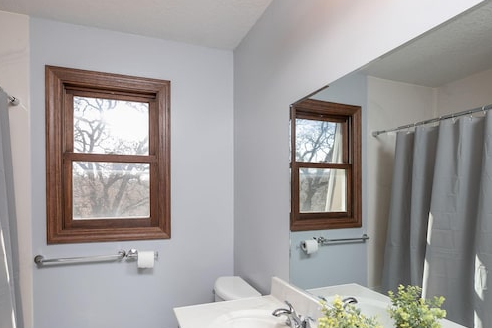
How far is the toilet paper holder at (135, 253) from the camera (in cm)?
192.1
